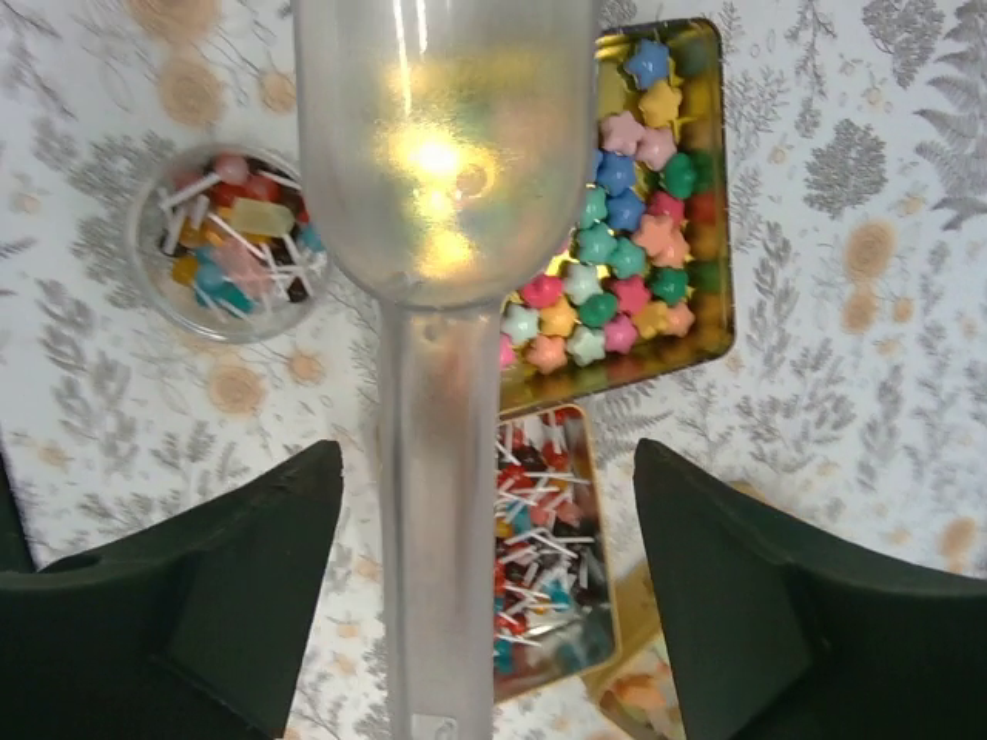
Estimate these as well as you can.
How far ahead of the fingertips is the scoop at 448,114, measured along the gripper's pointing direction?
About 1.1 in

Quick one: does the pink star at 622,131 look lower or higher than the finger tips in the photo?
Higher

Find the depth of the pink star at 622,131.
About 12.4 in

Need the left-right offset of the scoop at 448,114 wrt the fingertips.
Left 0.3 in

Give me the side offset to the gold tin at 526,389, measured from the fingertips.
Right 0.8 in

